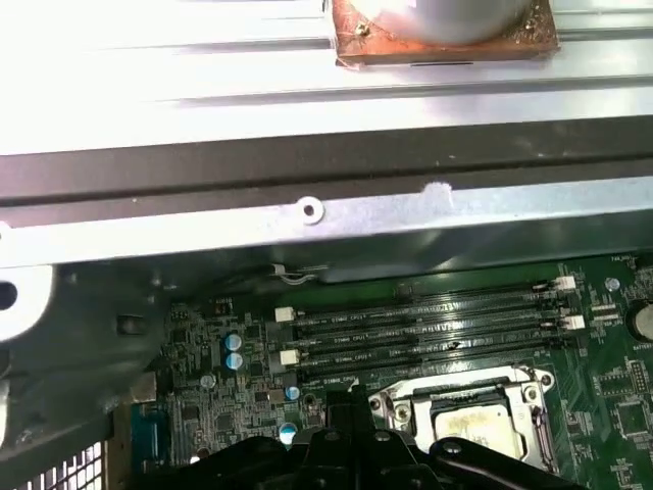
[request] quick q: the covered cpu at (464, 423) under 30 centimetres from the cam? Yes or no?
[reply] Yes.
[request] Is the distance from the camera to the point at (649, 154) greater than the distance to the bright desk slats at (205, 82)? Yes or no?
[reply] No.
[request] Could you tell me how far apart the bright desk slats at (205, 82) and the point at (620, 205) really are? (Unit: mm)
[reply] About 242 millimetres.
